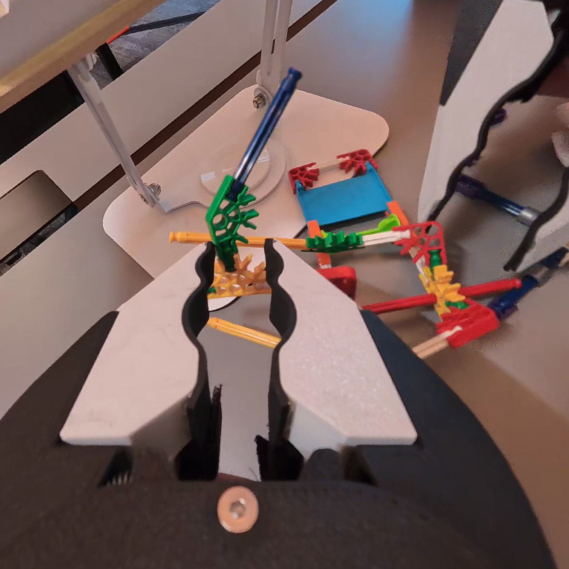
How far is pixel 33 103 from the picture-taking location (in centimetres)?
97.5

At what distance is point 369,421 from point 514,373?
0.511 feet

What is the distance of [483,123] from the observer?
0.164 m

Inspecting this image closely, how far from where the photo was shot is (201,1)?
244.7 cm

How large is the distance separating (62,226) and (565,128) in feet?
1.367

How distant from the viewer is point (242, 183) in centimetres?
13.7

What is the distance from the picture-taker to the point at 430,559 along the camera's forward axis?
4.8cm

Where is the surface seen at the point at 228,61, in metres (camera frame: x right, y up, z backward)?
(-0.070, 0.265, -0.380)

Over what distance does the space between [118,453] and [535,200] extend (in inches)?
10.66

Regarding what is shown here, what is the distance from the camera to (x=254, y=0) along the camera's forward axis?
44.3 centimetres

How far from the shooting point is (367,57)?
0.338 metres

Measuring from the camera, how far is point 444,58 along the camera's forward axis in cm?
31.6

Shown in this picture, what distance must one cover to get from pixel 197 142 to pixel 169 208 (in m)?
0.086

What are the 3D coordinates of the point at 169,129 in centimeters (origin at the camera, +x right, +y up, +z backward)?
(-12.7, 16.8, -33.8)

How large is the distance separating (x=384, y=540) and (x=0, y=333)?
1.034 feet

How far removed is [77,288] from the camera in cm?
25.4

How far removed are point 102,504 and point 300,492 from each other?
0.098 feet

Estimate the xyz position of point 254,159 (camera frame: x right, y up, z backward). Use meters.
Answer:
(-0.014, 0.052, -0.134)
